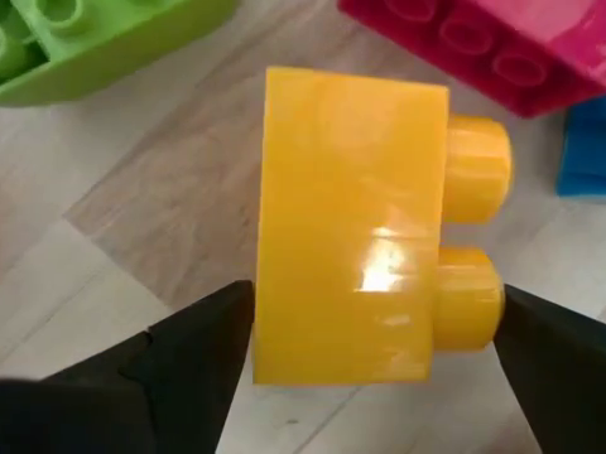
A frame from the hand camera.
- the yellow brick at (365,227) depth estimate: 3.2 in
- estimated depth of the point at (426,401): 4.6 in
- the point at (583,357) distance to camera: 2.7 in
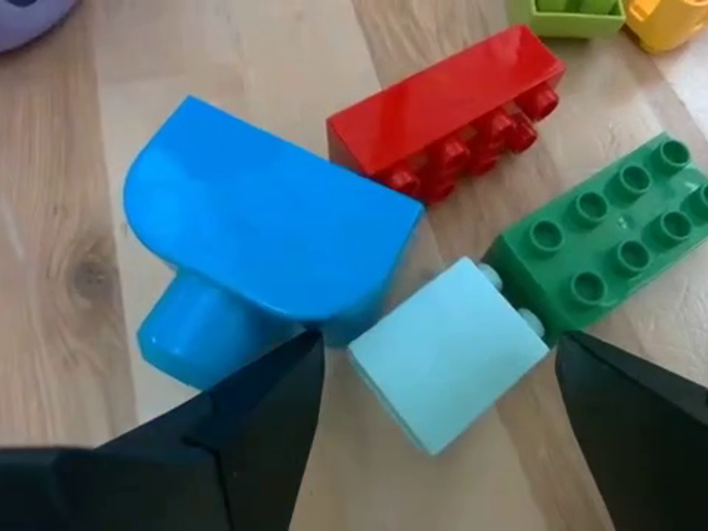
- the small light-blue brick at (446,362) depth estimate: 4.3 in
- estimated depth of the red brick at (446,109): 4.6 in
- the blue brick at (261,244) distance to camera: 4.1 in
